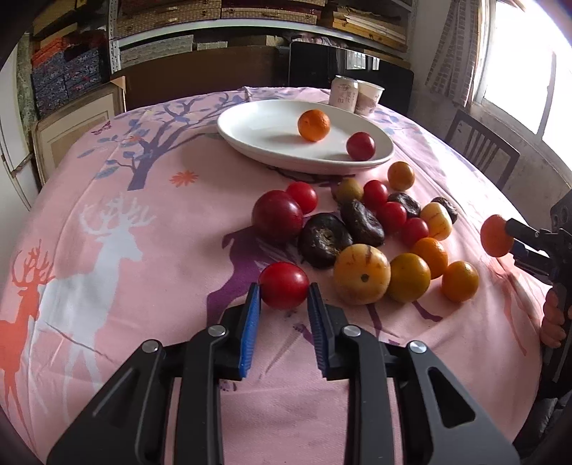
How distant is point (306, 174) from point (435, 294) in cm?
18.5

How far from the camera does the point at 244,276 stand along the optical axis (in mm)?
155

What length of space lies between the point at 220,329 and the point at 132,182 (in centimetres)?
23.1

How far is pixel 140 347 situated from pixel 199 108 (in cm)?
48.5

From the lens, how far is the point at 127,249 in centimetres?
15.6

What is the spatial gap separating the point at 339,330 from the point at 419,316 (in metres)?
0.11

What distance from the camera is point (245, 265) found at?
0.16m

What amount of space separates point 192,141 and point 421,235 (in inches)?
12.33

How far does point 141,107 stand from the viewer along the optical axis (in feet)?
1.37

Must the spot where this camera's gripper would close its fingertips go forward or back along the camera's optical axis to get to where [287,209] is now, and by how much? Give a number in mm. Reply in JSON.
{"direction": "forward", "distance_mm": 29}

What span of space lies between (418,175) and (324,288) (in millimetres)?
259

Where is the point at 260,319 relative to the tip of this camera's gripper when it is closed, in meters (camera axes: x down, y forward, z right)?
(0.019, 0.004, -0.014)

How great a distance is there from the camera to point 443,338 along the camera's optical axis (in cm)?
12.3

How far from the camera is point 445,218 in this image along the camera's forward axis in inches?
6.92

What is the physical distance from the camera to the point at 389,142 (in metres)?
0.27

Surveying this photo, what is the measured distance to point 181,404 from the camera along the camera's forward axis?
0.04m

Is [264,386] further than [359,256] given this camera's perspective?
No

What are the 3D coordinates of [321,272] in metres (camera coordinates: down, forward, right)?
(0.027, 0.162, 0.029)

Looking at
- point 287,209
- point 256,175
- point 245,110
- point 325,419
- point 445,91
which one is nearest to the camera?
point 325,419

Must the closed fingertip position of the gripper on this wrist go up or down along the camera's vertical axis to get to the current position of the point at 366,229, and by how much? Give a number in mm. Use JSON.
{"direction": "up", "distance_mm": 40}

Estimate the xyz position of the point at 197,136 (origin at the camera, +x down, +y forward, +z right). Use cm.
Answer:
(-15.2, 29.6, -13.2)

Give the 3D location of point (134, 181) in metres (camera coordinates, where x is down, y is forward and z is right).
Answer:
(-0.065, 0.216, -0.179)

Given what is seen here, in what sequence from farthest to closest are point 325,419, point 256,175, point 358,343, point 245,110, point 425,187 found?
point 245,110 → point 425,187 → point 256,175 → point 325,419 → point 358,343

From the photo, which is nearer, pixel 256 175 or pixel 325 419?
pixel 325 419

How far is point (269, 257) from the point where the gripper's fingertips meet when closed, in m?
0.04

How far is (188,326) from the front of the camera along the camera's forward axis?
0.12m

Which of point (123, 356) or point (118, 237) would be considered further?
point (118, 237)
